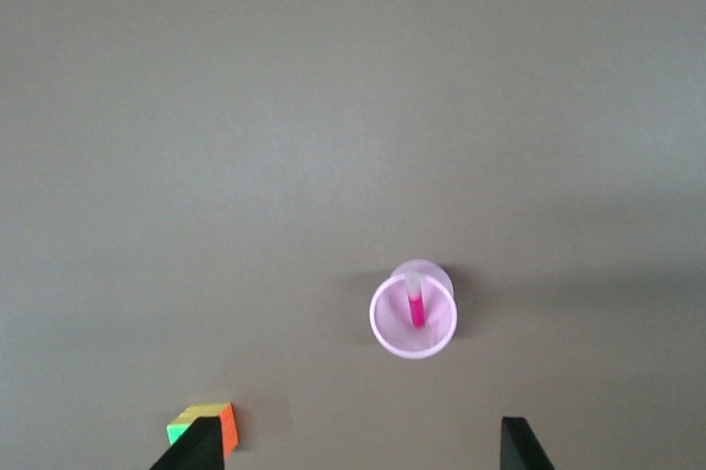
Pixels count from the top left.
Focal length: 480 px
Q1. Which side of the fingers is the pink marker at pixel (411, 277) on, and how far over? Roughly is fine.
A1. Right by 1 inch

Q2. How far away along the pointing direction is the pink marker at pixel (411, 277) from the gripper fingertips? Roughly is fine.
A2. 12 inches

